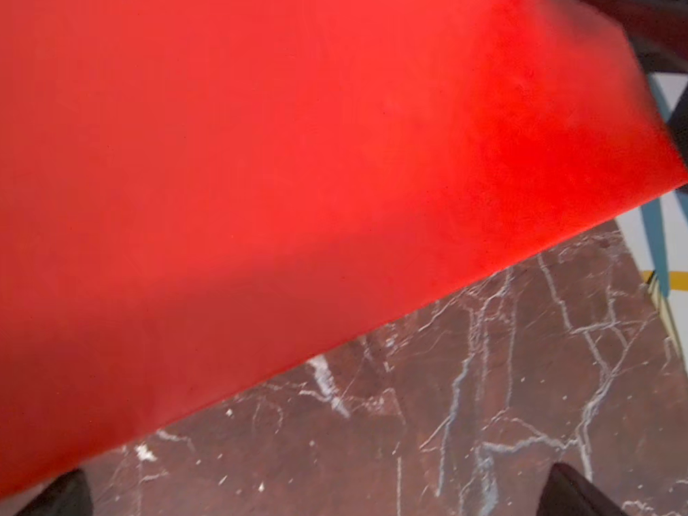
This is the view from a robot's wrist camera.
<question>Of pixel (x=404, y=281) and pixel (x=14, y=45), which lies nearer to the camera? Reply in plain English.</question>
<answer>Of pixel (x=404, y=281) and pixel (x=14, y=45), nearest the camera position is pixel (x=14, y=45).</answer>
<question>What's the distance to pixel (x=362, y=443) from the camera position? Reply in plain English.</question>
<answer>The depth of pixel (x=362, y=443) is 23.4 centimeters.</answer>
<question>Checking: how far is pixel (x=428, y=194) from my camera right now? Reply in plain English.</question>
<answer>The range from the camera to pixel (x=428, y=194) is 14.1 centimeters.</answer>
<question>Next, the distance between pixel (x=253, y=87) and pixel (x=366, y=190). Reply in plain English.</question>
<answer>As the crow flies, pixel (x=253, y=87) to pixel (x=366, y=190) is 4.2 centimeters.</answer>
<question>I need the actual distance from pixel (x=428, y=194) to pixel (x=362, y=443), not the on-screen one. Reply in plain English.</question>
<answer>The real-world distance between pixel (x=428, y=194) and pixel (x=362, y=443) is approximately 14.0 centimeters.</answer>
